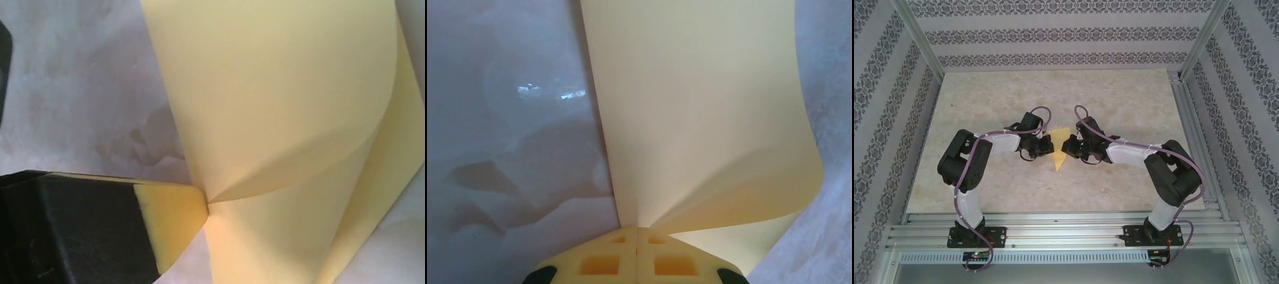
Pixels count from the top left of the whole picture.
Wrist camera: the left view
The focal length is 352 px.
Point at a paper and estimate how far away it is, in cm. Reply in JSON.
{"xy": [287, 110], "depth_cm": 12.5}
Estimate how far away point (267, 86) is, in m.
0.13
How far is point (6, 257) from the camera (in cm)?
10.5
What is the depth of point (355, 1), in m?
0.10
